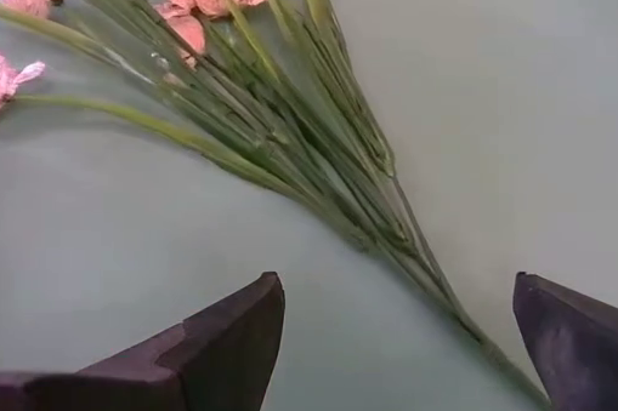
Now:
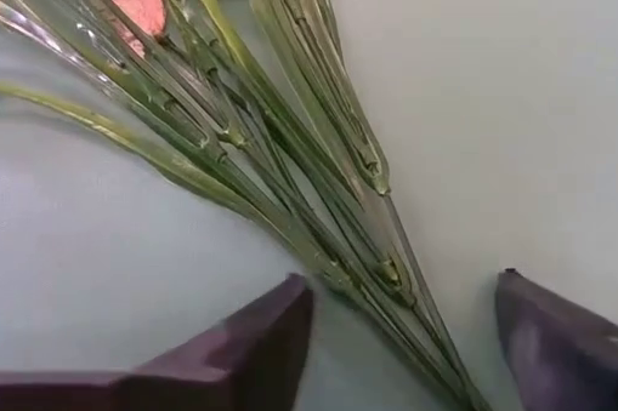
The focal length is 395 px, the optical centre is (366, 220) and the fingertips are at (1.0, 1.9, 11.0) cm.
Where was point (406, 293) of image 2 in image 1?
[410, 246]
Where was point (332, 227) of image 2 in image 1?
[352, 201]
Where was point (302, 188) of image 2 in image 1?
[328, 173]
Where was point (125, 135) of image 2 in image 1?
[187, 137]
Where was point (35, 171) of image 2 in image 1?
[107, 167]
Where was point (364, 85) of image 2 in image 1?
[373, 94]
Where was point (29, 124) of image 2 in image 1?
[105, 131]
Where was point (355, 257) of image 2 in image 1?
[371, 222]
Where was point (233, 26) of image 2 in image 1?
[267, 50]
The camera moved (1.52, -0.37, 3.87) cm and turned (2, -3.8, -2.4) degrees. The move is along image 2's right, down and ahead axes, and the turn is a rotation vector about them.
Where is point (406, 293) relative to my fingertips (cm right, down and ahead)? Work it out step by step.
In image 1: (410, 246)
Lens distortion: small
Without the rotation = (410, 246) rotated by (-2, 3.8, 2.4) degrees = (435, 263)
Parallax in y = 263 - 293 = -30 px
Pixels from centre = 263 - 220 = 43 px
Depth = (focal length * move down - pixels from centre * move ahead) / parallax = (395 * (-0.37) - 43 * 3.87) / (-30) = (-146.15 - 166.41) / (-30) = -312.56 / (-30) = 10.4 cm
Right of the camera = (x - centre x) * depth / focal length = (406 - 366) * 10.4 / 395 = 1.1 cm
Down from the camera = (y - centre y) * depth / focal length = (293 - 220) * 10.4 / 395 = 1.9 cm
From the fingertips = (right, down, depth) - fingertips = (1.1, 1.9, 10.4) - (1.0, 1.9, 11.0) = (0.1, 0.0, -0.6) cm
Is that point where the fingertips would close? yes
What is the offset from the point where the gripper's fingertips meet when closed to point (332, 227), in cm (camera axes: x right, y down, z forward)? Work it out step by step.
In image 1: (352, 201)
Lens distortion: small
Without the rotation = (352, 201) rotated by (-2, 3.8, 2.4) degrees = (379, 215)
Parallax in x = 379 - 332 = 47 px
Pixels from centre = 379 - 366 = 13 px
Depth = (focal length * move right - pixels from centre * move ahead) / parallax = (395 * 1.52 - 13 * 3.87) / 47 = (600.4 - 50.31) / 47 = 550.09 / 47 = 11.7 cm
Right of the camera = (x - centre x) * depth / focal length = (332 - 366) * 11.7 / 395 = -1.0 cm
Down from the camera = (y - centre y) * depth / focal length = (227 - 220) * 11.7 / 395 = 0.2 cm
From the fingertips = (right, down, depth) - fingertips = (-1.0, 0.2, 11.7) - (1.0, 1.9, 11.0) = (-2.0, -1.7, 0.7) cm
Is that point where the fingertips would close? maybe
